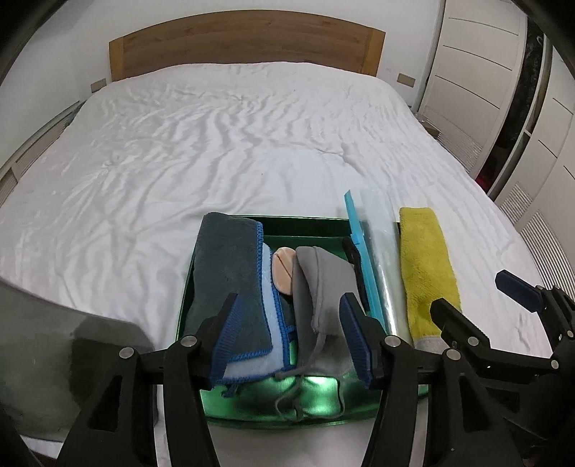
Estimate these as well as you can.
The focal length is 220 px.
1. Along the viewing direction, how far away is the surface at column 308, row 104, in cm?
Maybe 61.6 centimeters.
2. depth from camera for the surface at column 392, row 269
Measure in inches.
Roughly 8.6 inches.
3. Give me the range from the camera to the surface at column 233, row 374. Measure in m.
0.138 meters or so.
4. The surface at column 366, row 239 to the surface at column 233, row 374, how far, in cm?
Looks like 19.3 centimeters.
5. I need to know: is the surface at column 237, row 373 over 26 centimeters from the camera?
No.
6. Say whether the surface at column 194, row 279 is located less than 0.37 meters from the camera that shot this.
Yes.
